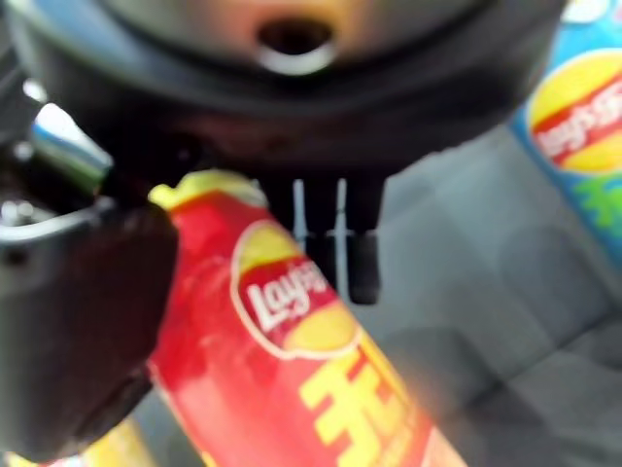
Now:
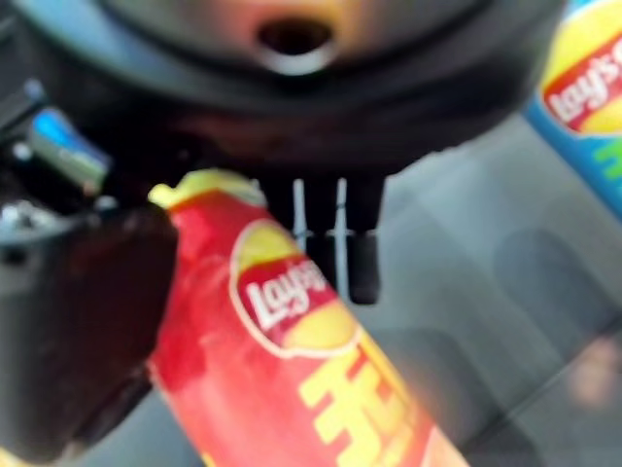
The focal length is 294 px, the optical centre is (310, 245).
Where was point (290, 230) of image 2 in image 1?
on the gripper
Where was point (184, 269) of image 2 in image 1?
moved
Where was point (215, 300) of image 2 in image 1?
moved
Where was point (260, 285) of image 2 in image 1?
moved
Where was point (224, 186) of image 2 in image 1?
moved
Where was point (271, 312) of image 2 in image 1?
moved
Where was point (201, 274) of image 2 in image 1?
moved
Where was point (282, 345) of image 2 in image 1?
moved
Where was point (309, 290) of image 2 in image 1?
on the gripper
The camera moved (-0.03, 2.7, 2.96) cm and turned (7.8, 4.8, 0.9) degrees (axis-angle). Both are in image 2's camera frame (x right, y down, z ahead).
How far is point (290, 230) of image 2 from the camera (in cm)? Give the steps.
Same point in image 1: it moves with the camera, so can't triangulate
Depth by eye ~ 12.6 cm
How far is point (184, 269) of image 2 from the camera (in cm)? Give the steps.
Same point in image 1: it moved, so can't triangulate
Depth by eye ~ 8.5 cm
